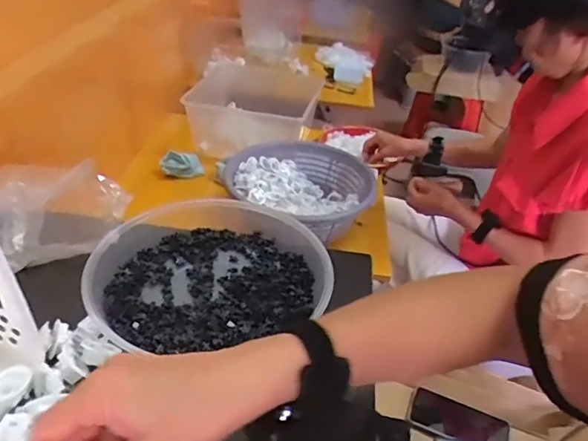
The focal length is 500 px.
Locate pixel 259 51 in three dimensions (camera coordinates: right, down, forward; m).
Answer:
(-0.135, -0.661, 1.968)

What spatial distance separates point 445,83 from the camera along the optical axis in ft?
7.955

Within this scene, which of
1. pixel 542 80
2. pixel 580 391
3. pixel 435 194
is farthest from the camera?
pixel 435 194

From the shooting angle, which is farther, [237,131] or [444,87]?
[444,87]

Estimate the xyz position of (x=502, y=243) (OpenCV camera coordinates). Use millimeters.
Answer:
(399, 45, 960)

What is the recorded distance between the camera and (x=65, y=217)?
60.2cm

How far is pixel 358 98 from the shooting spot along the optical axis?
178.3 cm

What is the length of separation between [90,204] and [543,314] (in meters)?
0.476

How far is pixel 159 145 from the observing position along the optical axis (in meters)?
1.471

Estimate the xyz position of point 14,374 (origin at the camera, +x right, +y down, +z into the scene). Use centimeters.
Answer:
(-21.9, 12.1, 39.4)

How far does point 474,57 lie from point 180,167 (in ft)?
6.661

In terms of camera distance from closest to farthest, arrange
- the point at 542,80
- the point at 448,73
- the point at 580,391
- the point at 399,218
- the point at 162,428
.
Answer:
the point at 162,428 < the point at 580,391 < the point at 542,80 < the point at 399,218 < the point at 448,73

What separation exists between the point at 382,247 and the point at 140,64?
2.539ft

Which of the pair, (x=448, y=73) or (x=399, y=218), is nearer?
(x=399, y=218)

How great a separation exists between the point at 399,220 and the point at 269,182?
1.203 ft

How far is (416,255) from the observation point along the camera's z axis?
110.6cm

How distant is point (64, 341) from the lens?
1.391 ft

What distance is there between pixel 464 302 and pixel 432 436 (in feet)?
1.933

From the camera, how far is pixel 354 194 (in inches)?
41.96

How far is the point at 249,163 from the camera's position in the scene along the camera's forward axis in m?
1.058

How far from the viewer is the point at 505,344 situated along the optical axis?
35.9 cm

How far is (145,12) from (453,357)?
117.8 cm

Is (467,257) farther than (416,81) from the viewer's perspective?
No
